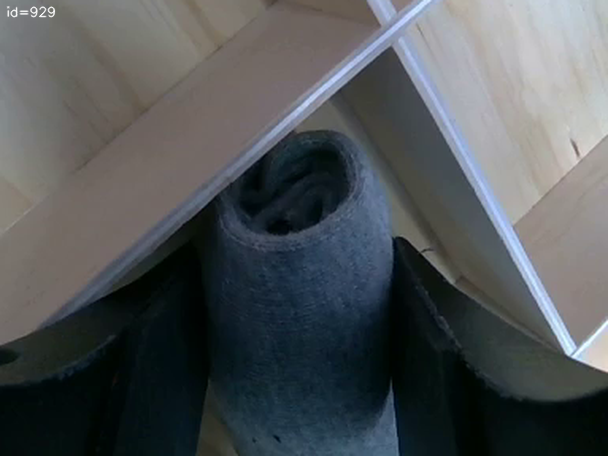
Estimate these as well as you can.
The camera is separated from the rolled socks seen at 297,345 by 118 mm.
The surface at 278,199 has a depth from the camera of 124 mm.
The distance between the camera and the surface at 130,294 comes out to 104 mm.
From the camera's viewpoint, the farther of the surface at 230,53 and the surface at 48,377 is the surface at 230,53.
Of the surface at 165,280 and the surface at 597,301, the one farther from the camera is the surface at 597,301.
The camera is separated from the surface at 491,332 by 89 mm.
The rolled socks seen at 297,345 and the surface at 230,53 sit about 63 mm from each other.
